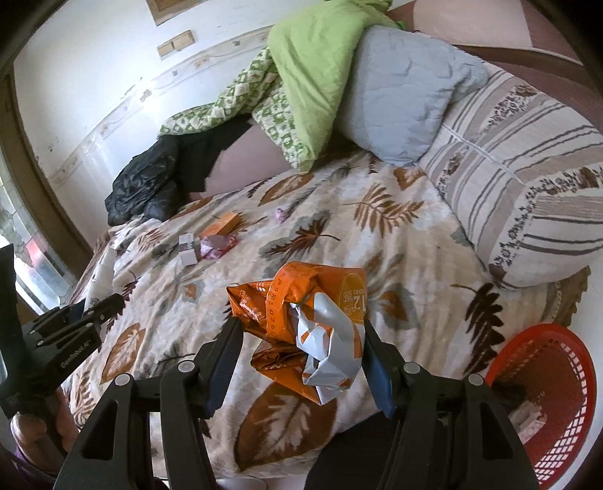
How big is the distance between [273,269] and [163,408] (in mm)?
325

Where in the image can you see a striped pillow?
(528, 181)

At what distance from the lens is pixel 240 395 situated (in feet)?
0.75

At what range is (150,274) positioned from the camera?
47.7 cm

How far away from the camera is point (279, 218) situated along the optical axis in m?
0.47

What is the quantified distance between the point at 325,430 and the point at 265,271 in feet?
0.84

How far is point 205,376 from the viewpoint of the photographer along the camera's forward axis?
0.238 ft

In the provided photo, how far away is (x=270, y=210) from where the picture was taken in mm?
528

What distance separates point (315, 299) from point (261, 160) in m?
0.70

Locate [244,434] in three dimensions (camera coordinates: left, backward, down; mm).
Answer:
(59, -203, 197)

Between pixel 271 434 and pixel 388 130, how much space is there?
624mm

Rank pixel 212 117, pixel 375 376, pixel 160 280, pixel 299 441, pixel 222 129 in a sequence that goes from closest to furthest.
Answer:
pixel 375 376
pixel 299 441
pixel 160 280
pixel 212 117
pixel 222 129

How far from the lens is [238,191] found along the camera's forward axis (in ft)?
2.33

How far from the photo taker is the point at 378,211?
1.244ft

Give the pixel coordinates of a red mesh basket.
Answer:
(547,396)

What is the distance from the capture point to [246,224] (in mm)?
517

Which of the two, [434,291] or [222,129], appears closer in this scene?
[434,291]

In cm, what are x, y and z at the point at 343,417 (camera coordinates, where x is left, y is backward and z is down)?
(-4.8, -20.0, 16.5)

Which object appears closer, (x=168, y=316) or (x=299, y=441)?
(x=299, y=441)
